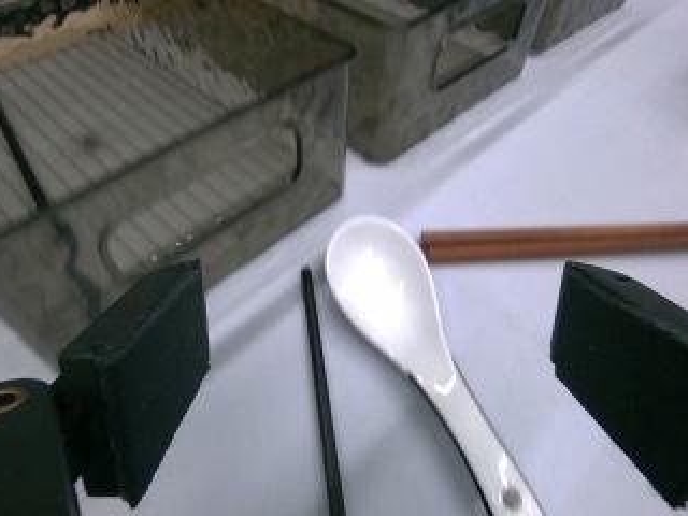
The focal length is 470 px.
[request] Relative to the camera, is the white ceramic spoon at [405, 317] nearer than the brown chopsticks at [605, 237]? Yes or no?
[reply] Yes.
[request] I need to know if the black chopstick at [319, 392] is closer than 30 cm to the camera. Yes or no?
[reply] Yes.
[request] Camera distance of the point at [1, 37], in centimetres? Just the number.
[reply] 30.3
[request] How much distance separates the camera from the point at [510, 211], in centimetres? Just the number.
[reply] 23.9
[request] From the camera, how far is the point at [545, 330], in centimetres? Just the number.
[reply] 19.6
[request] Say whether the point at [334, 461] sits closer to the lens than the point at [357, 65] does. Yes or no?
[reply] Yes.
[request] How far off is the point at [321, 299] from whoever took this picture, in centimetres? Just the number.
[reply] 20.2
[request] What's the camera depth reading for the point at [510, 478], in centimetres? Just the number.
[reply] 14.7
